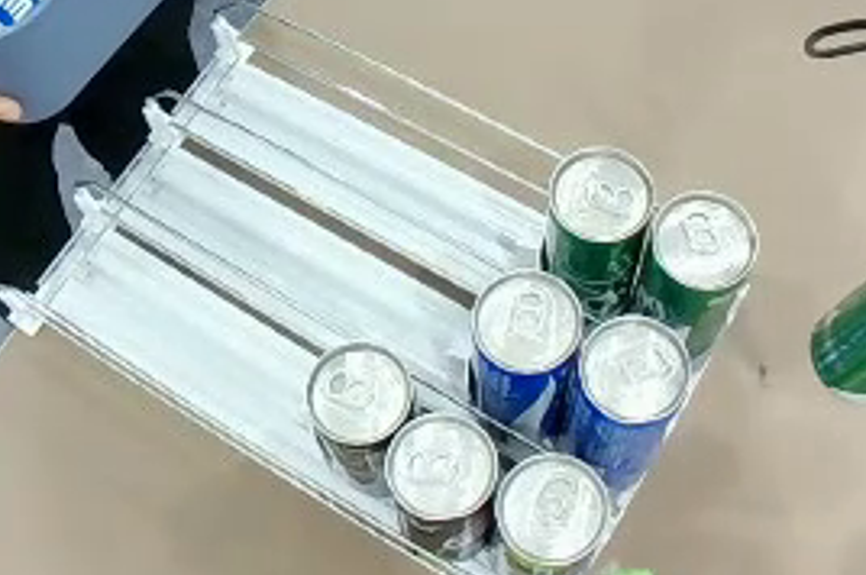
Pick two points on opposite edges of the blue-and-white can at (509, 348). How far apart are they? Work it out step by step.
Real size: about 4.6 cm
Edges: (473, 340), (570, 364)
Size in pixels = sqrt((570 - 473)^2 + (364 - 340)^2) = 100 px
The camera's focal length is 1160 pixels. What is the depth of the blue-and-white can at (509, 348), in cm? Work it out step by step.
Depth = focal length * real size / size in pixels = 1160 * 4.6 / 100 = 53.4 cm
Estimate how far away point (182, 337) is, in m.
0.70
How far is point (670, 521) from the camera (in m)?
0.61
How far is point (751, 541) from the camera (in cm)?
59.8
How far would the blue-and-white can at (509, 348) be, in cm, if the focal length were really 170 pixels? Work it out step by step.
Depth = focal length * real size / size in pixels = 170 * 4.6 / 100 = 7.8 cm
